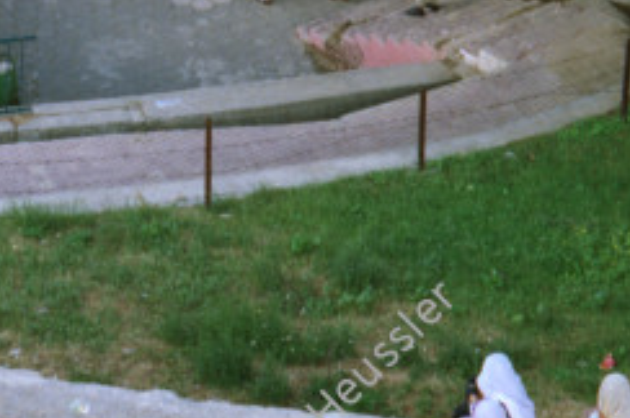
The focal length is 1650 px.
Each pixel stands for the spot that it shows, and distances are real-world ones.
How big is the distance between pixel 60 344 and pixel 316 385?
191 centimetres

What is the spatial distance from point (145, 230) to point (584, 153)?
13.1ft

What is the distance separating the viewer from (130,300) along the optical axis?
40.6ft

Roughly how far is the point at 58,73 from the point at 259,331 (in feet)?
25.8

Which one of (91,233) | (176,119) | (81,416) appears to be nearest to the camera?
(81,416)

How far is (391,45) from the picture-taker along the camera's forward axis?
18.0m

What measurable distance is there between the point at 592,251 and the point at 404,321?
174cm

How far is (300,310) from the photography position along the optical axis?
12.2m

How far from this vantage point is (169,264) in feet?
42.0

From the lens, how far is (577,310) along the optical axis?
1208cm

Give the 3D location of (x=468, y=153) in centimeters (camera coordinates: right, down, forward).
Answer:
(136, -49, 1469)

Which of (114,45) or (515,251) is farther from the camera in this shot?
(114,45)

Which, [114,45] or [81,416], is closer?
[81,416]

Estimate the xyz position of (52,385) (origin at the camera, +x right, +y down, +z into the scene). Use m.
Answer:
(-1.78, 1.20, 11.29)

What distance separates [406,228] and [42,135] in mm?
4498

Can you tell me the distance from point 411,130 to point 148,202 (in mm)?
2953

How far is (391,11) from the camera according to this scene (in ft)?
62.5

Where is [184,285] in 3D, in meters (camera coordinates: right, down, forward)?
(-0.98, 0.57, 12.51)

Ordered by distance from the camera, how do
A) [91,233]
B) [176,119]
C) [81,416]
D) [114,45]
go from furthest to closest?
1. [114,45]
2. [176,119]
3. [91,233]
4. [81,416]

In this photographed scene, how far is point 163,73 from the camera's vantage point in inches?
737

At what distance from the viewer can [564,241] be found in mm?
12918

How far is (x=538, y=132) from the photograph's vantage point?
49.7ft

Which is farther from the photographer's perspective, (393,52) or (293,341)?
(393,52)
